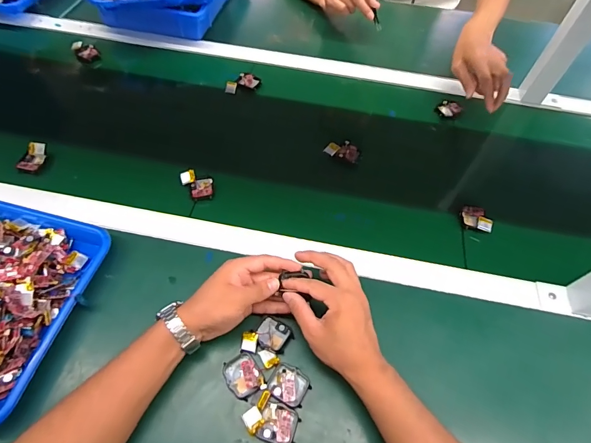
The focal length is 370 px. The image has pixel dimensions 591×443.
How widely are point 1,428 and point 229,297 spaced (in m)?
0.266

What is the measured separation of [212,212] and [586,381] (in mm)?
549

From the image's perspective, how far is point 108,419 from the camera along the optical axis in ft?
1.154

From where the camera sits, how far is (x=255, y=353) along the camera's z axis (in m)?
0.438

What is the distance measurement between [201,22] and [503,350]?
76.0 centimetres

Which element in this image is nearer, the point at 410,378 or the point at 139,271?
the point at 410,378

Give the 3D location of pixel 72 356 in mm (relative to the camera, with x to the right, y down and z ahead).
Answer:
(-263, 159, 435)

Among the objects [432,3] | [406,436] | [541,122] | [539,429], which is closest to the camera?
[406,436]

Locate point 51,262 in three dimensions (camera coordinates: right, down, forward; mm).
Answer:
(-307, 52, 463)

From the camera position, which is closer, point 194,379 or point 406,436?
point 406,436

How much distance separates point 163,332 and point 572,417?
0.466 m

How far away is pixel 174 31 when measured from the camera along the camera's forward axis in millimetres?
747

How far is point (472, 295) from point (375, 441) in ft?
0.747

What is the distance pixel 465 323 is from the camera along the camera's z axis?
475 mm

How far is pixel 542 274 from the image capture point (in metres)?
0.517

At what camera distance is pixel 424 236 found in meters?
0.584

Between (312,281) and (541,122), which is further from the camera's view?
(541,122)

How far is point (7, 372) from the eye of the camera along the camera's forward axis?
40.3cm

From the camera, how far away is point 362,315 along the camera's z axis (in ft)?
1.283

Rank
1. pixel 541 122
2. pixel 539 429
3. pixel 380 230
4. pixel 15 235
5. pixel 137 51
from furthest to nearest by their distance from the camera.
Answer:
pixel 137 51
pixel 541 122
pixel 380 230
pixel 15 235
pixel 539 429

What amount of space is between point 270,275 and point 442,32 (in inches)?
36.86

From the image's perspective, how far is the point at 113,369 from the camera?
37.4cm

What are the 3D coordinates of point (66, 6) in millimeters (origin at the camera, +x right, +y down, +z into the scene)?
(-519, -488, 835)
